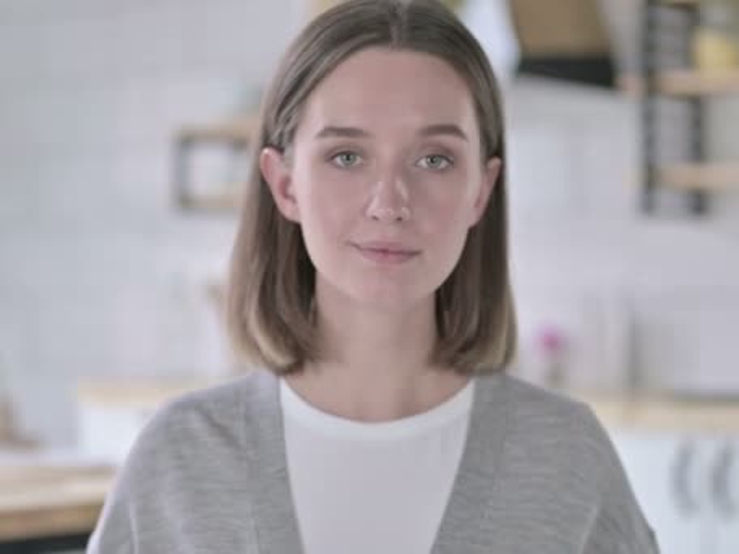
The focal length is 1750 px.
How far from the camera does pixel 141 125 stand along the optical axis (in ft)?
19.2

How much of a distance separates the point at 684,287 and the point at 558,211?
1.48 feet

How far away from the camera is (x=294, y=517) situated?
156 centimetres

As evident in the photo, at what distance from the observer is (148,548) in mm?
1580

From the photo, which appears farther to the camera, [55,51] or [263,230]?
[55,51]

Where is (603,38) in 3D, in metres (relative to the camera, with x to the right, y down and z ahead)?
(0.65, -0.66, 4.87)

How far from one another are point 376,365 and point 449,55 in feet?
0.96

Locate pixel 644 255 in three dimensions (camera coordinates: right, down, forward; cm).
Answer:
(76, -6, 487)

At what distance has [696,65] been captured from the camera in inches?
183

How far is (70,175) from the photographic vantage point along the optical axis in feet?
19.7

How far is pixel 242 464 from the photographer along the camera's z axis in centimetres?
159

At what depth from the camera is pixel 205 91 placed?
5705 mm

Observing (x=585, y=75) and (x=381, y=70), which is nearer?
(x=381, y=70)

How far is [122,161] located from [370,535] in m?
4.45

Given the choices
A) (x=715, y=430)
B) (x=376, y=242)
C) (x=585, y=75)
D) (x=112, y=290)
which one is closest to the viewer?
(x=376, y=242)

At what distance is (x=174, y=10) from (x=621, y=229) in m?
1.76

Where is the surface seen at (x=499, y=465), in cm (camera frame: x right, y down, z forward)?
(12, 17, 158)

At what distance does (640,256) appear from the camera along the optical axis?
4874 mm

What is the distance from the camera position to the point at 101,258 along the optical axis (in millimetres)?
5938

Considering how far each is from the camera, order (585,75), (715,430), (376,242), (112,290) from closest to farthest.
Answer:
(376,242) → (715,430) → (585,75) → (112,290)

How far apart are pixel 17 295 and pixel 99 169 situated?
588mm

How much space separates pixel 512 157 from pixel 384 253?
367 cm

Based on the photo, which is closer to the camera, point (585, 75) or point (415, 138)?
point (415, 138)
